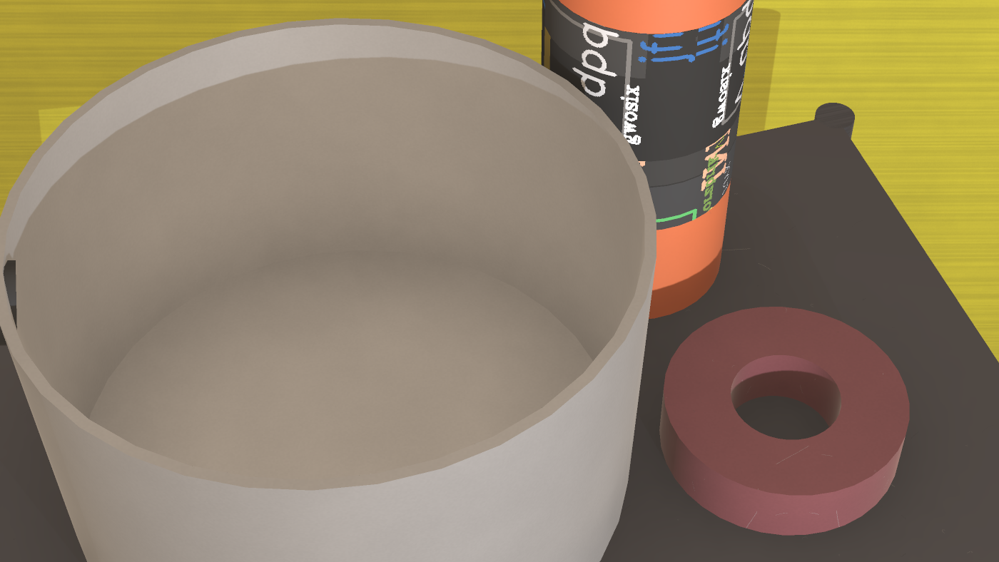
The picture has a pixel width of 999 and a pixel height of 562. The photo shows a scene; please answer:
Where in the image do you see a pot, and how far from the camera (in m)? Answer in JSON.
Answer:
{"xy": [334, 303], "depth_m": 0.551}

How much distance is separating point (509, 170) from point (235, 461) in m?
0.119

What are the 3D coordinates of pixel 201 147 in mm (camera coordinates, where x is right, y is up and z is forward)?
(-89, 40, 518)

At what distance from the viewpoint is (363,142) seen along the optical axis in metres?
0.534

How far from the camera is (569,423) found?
414 millimetres

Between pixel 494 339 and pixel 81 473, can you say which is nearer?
pixel 81 473

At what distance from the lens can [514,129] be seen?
510 millimetres

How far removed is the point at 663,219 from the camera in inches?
20.45

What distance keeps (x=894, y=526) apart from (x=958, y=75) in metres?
0.510

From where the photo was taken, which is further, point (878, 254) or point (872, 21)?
point (872, 21)

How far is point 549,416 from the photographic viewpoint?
0.403 meters

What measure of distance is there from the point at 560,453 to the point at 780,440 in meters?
0.099

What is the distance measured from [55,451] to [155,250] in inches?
4.30

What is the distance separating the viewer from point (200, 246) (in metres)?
0.542

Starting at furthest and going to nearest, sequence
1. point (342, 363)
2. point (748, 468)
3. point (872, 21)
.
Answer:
point (872, 21) → point (342, 363) → point (748, 468)

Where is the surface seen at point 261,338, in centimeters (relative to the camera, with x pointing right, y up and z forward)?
(-7.4, -1.8, 54.1)

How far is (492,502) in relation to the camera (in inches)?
16.24

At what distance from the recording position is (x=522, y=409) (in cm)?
52.1
